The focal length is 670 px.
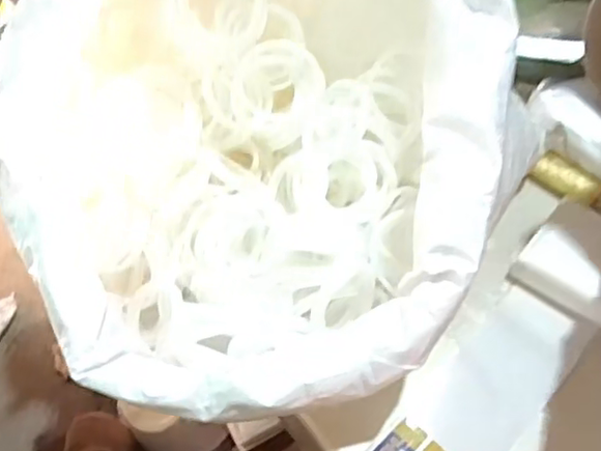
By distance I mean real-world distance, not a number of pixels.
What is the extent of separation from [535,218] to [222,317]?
0.336 metres

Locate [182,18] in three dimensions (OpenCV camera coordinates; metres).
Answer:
(-0.090, -0.156, 0.512)

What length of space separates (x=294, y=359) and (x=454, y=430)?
0.496 feet

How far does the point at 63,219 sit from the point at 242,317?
143mm

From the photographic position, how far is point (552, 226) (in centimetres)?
59.6

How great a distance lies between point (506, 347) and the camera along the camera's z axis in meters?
0.536

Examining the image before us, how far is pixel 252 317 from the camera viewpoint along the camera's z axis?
482mm

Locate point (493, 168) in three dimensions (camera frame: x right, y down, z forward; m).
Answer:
(0.122, -0.035, 0.432)

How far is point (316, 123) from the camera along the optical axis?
0.542 metres

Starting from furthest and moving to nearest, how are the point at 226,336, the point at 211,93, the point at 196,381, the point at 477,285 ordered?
the point at 477,285
the point at 211,93
the point at 226,336
the point at 196,381

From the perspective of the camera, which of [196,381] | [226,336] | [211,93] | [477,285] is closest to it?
[196,381]

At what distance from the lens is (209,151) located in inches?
21.26

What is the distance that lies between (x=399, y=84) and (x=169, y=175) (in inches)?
7.61

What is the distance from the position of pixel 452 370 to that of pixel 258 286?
0.166 m

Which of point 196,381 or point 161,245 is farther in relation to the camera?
point 161,245

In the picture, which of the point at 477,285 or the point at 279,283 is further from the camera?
the point at 477,285

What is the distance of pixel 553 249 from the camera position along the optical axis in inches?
22.92

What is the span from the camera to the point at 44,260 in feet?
1.395

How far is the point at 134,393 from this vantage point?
411 millimetres

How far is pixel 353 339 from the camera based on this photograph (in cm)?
43.6

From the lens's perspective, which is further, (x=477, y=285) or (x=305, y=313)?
(x=477, y=285)

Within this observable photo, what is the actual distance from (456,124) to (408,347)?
5.89 inches

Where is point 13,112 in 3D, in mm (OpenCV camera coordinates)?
(-197, -77, 453)
